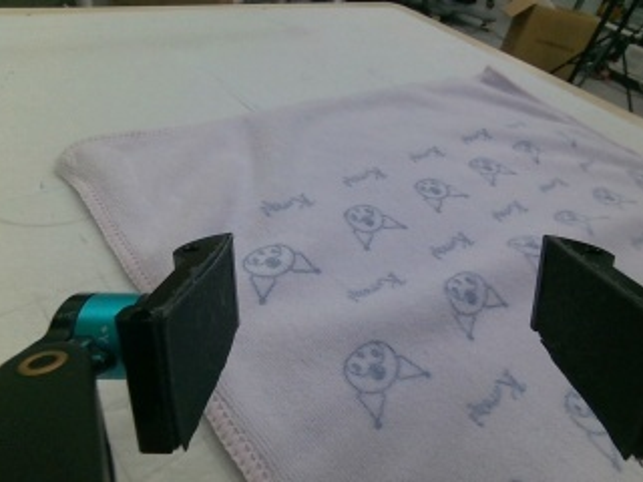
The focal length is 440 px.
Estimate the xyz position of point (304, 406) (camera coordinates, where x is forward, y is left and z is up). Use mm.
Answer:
(136, 5, -51)

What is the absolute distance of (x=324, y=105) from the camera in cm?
29.4

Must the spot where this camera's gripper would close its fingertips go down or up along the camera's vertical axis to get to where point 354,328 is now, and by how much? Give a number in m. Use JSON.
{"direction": "down", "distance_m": 0.025}

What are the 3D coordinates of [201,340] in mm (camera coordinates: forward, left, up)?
(78, 21, -18)

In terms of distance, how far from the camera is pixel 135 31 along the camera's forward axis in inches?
13.01

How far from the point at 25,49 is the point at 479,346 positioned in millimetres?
312

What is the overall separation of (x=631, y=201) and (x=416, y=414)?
23.4cm

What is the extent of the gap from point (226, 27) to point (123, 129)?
0.614 ft

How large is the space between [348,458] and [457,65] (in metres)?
0.39

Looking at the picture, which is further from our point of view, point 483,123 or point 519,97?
point 519,97

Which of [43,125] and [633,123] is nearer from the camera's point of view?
[43,125]

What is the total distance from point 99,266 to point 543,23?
2.83 m

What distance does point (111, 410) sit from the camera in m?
0.12

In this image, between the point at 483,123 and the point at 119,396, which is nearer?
the point at 119,396

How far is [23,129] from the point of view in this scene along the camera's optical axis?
0.22 m

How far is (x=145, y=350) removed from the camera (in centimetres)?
6.6

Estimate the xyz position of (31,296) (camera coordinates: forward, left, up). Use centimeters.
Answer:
(14.9, 9.6, -1.8)

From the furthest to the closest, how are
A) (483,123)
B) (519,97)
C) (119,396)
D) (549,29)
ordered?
(549,29), (519,97), (483,123), (119,396)

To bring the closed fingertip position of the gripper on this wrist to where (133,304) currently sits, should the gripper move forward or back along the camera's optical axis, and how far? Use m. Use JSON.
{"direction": "back", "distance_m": 0.040}

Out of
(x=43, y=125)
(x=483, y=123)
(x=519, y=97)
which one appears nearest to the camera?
(x=43, y=125)

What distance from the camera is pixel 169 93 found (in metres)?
0.27

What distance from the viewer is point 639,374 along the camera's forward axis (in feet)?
0.21

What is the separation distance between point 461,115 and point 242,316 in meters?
0.25

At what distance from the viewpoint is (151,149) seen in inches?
8.77

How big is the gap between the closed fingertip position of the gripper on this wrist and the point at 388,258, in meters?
0.08

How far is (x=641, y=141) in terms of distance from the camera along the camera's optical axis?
36.1 centimetres

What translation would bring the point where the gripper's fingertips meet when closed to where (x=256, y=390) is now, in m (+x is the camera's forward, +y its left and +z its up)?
(0.024, 0.036, -0.039)
